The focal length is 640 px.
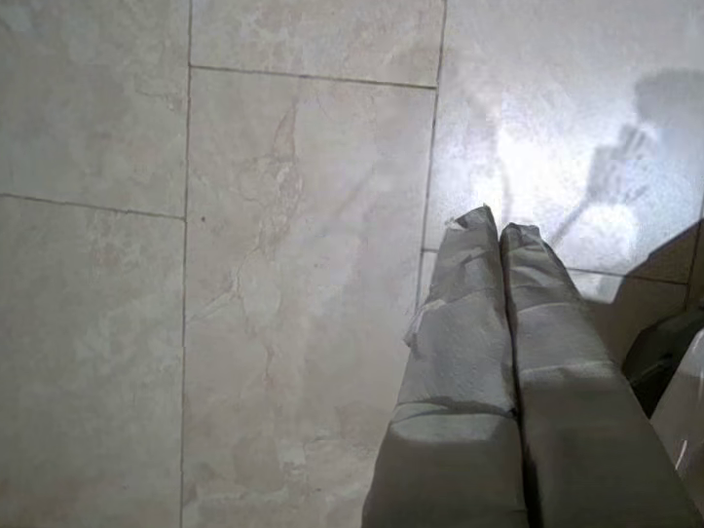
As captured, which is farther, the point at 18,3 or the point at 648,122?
the point at 18,3

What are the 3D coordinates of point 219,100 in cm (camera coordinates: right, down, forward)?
(-17.0, -21.3, 85.9)

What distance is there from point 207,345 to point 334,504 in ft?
0.944

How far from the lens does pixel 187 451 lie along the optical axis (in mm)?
969

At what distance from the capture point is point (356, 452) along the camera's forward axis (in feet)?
2.909

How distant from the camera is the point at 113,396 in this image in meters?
0.992

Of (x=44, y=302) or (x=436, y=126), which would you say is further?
(x=44, y=302)

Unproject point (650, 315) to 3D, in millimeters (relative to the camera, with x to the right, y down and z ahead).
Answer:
(365, 62, 735)

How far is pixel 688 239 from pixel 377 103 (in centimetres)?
41.3

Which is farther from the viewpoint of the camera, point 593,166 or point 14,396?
point 14,396

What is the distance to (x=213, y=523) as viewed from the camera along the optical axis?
0.977m

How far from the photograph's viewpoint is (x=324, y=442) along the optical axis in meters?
0.898

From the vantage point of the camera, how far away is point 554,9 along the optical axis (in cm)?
70.8

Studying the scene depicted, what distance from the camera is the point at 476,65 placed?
74.7 centimetres

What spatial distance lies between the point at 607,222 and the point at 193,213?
21.49 inches

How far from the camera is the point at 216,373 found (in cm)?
93.2

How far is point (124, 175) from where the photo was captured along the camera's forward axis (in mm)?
922

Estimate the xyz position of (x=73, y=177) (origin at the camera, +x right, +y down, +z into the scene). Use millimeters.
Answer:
(-385, -121, 948)

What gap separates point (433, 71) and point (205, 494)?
0.686m

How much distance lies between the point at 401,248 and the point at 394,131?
0.148m

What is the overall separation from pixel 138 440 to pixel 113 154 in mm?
419
